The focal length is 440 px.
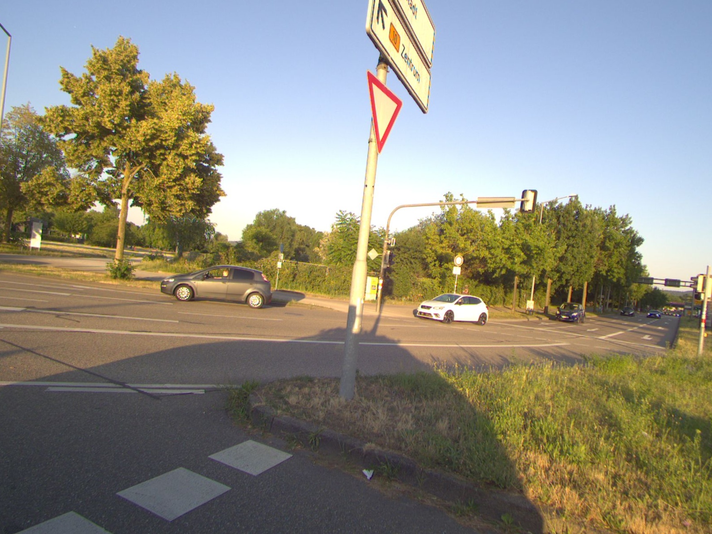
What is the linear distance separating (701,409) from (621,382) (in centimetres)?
155

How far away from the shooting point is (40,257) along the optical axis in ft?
94.2

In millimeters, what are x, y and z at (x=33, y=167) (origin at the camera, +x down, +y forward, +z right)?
(-5809, 27803, -19652)

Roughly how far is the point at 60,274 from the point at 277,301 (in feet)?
34.1

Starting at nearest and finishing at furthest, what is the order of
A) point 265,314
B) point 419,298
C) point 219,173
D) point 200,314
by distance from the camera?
point 200,314 < point 265,314 < point 219,173 < point 419,298

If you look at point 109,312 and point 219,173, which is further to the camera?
point 219,173

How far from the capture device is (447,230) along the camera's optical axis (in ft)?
105

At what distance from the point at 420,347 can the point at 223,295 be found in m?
8.37

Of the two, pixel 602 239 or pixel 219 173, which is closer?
pixel 219 173

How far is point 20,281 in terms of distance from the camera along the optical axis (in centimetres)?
1646

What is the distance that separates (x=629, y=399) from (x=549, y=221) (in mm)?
35472

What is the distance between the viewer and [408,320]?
20511 millimetres

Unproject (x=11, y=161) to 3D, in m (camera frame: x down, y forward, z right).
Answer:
(-6.00, 27.01, -20.36)

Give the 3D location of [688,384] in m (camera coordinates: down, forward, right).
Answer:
(2.18, 8.18, 6.43)

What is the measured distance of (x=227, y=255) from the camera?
112 ft

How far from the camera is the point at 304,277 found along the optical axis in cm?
3069

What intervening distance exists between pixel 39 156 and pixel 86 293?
18268 mm

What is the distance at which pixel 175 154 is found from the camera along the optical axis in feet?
63.5

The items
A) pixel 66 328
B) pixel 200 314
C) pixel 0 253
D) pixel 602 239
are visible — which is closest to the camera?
pixel 66 328

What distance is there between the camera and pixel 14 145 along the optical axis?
2781 cm

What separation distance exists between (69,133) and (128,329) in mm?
15581

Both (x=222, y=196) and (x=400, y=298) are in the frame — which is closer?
(x=222, y=196)

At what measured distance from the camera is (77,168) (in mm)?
20929
